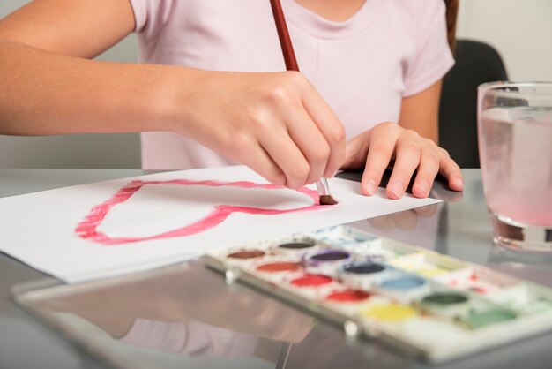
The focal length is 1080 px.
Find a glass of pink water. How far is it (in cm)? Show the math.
Position in the image: (518, 161)
Endpoints: (512, 84), (525, 248)
Span in pixels = sqrt((525 - 512)^2 + (248 - 84)^2) = 165 px
Physical span: about 9.0 cm
Distance from the camera = focal length * physical span / span in pixels = 1080 * 9.0 / 165 = 58.9 cm
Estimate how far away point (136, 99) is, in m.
0.72
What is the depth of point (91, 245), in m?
0.61
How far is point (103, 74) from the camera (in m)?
0.74
